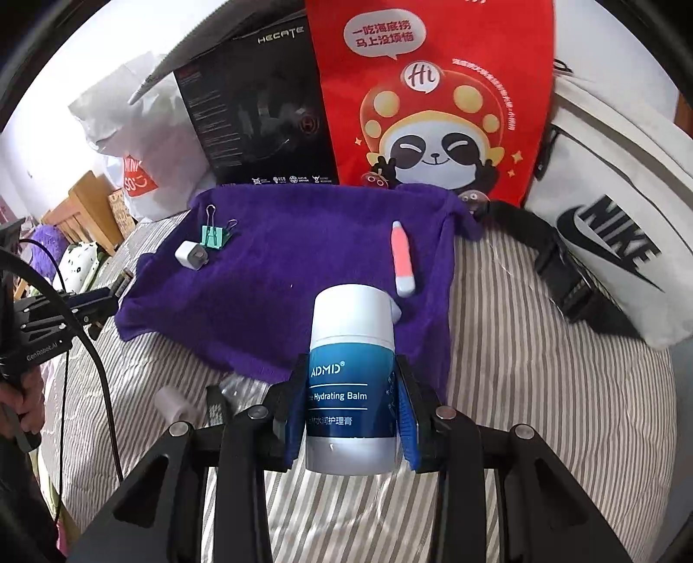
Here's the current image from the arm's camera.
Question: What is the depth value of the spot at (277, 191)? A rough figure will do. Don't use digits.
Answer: Thirty centimetres.

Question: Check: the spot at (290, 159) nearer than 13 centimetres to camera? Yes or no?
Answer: No.

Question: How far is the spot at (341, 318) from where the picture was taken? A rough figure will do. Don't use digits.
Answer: Ten centimetres.

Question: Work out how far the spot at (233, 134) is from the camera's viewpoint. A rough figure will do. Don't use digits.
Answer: Twenty-nine centimetres.

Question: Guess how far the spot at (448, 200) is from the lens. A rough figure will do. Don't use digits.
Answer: Twenty-three centimetres.

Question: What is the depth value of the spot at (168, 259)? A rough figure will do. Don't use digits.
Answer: Twenty-eight centimetres.

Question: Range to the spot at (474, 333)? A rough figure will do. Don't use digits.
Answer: Twenty centimetres.

